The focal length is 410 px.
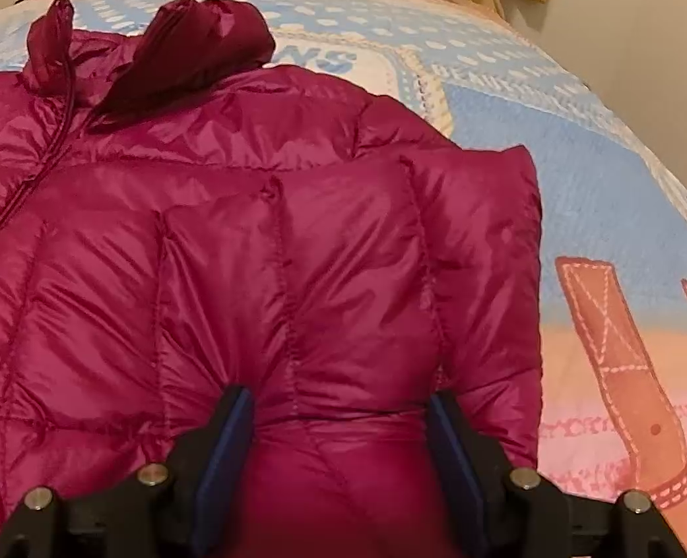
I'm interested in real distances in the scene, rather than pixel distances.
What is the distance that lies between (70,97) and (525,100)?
0.419 m

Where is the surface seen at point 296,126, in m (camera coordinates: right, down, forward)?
(-0.022, -0.074, 0.187)

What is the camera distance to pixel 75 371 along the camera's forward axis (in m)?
0.095

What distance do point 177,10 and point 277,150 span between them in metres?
0.091

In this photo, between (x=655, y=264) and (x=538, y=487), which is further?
(x=655, y=264)

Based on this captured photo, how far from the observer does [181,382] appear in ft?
0.355

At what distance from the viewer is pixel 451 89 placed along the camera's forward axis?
34.3 cm

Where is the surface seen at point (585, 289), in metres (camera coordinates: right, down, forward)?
(0.128, 0.004, 0.187)

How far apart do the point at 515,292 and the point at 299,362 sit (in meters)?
0.075

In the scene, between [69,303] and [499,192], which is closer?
[69,303]

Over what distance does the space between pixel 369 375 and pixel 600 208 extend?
0.240m

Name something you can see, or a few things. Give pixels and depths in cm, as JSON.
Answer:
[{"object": "bed", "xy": [643, 191], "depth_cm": 30.2}]

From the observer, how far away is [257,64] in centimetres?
22.7

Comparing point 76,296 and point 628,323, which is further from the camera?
point 628,323

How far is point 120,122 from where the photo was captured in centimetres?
18.0

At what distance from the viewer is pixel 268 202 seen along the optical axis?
0.139m

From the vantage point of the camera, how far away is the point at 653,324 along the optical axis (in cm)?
17.9

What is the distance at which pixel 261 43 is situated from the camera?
0.718 feet
